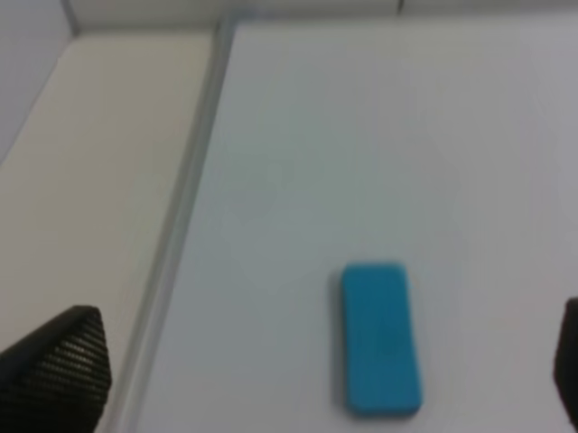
the point at <221, 86>–the table at <89, 180> distance (centimetres):
19
the point at <265, 162> to the point at <540, 303> dist (centimetres):
29
the table at <89, 180> z distance from camera (centimetres):
57
depth reading for the point at <433, 383> (centimetres):
41
which farther the point at <137, 389> or the point at <19, 28>:
point at <19, 28>
the point at <540, 303> or the point at <221, 86> nearer camera:
point at <540, 303>
